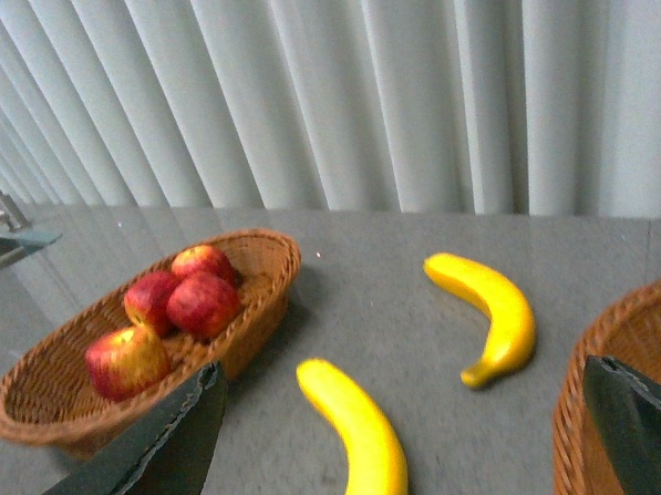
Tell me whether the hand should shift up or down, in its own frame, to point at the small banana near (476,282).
For pointing at the small banana near (476,282), the required vertical shift in the gripper frame is down.
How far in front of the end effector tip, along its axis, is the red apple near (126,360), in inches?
The red apple near (126,360): 8.8in.
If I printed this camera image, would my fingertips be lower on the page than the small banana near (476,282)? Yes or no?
Yes.
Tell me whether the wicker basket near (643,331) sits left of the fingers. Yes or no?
no
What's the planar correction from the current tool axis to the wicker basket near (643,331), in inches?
It's 7.3in to the right and 4.5in down in the gripper's frame.
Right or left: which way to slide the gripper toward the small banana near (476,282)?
Right, that's it.
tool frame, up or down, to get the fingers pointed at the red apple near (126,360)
In the end effector's frame, pointing straight at the red apple near (126,360) requires the gripper to move down.
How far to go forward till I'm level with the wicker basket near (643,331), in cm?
16.0cm from the fingertips.
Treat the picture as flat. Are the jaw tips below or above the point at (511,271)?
In the picture, the jaw tips are below the point at (511,271).
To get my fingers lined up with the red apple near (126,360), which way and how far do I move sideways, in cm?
21.3cm to the left.
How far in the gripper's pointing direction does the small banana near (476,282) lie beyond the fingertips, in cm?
Approx. 28.3cm.
